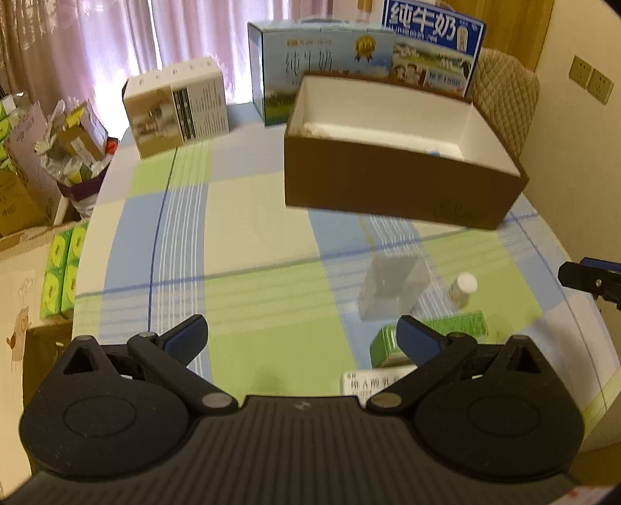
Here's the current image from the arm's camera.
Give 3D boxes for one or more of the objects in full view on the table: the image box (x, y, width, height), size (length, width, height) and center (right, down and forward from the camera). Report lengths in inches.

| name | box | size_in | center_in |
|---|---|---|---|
| clear plastic container | [358, 254, 72, 66] | [2.3, 1.4, 3.3] | [3.2, 1.7, 11.6] |
| small white bottle | [447, 272, 31, 36] | [1.1, 1.1, 1.9] | [7.0, 2.0, 12.5] |

